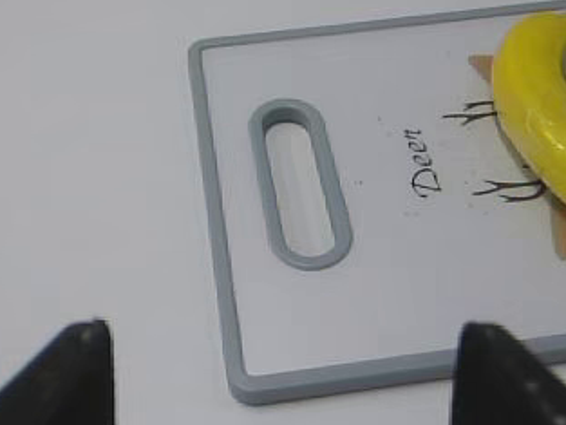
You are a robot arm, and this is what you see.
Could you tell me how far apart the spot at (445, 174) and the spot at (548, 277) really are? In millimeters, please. Roughly 74 millimeters
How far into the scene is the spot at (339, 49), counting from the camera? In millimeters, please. Roughly 514 millimeters
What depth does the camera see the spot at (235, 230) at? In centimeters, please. Roughly 43.3 centimeters
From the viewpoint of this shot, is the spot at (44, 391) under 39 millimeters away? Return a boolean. False
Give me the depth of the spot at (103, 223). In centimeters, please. Roughly 44.1 centimeters
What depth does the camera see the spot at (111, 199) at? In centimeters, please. Roughly 45.1 centimeters
